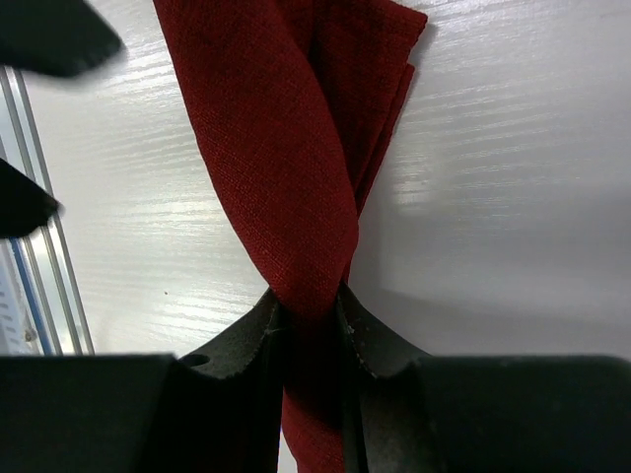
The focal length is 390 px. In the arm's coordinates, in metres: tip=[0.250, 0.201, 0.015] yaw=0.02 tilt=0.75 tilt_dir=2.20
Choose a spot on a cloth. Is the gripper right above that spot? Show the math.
Cloth: at (294, 86)
Where the gripper would land: (321, 281)
Gap right in the image ≈ 0.005 m (as if seen from straight overhead; perspective puts the point's pixel left of the landing spot)
Gap up in the image ≈ 0.072 m
Image right, in the arm's axes = (cos(yaw), sin(yaw)) = (cos(0.02), sin(0.02)) = (1.000, 0.020)
Image up, in the arm's axes = (-sin(yaw), cos(yaw)) = (-0.020, 1.000)
Move = gap right * image right + gap up * image up = 0.005 * (1.000, 0.020) + 0.072 * (-0.020, 1.000) = (0.004, 0.072) m
Goal = tip + move = (0.250, 0.201) + (0.004, 0.072) = (0.254, 0.273) m
Length of the move = sqrt(0.004^2 + 0.072^2) = 0.072 m
Lined up (within 0.02 m)? 0.072 >= 0.02, so no
